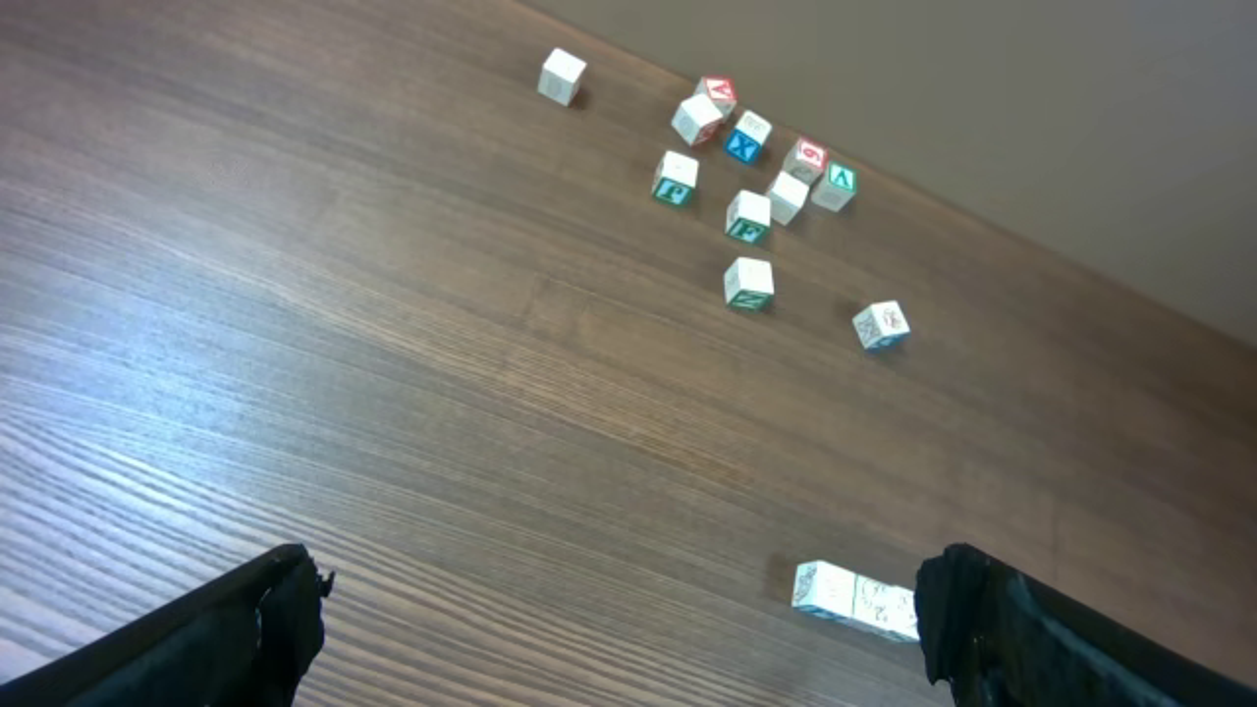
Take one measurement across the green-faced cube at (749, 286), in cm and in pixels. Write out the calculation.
Actual size: about 4.2 cm
Edge pixels: (749, 258), (749, 309)
Size in the image = 309 - 258 = 51 px
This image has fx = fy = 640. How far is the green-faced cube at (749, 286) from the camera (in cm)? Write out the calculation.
Depth = focal length * actual size / size in the image = 640 * 4.2 / 51 = 52.7 cm
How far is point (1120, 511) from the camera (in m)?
0.580
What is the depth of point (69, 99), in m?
0.440
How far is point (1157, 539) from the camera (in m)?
0.581
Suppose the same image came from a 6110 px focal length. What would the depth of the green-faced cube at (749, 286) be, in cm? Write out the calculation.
Depth = focal length * actual size / size in the image = 6110 * 4.2 / 51 = 503.2 cm
